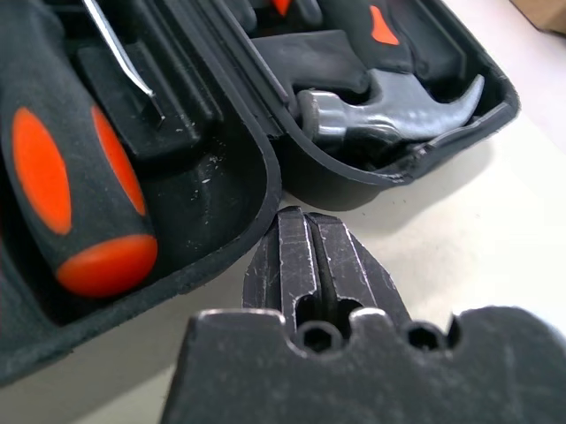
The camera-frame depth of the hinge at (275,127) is 12.0 centimeters.
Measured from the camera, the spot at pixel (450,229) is 15.0 centimeters away.
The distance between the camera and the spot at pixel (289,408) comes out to 4.3 centimeters.
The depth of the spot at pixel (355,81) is 14.9 centimeters.
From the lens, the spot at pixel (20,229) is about 8.9 centimeters away.
